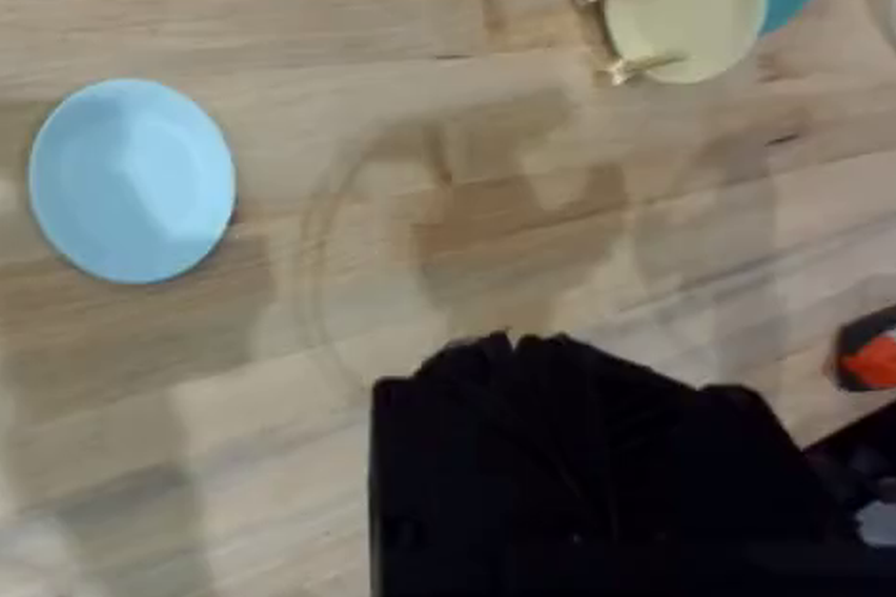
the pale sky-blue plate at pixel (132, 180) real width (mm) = 115
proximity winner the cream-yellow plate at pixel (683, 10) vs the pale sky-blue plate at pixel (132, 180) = pale sky-blue plate
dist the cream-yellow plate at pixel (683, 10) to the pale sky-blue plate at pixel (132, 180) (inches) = 16
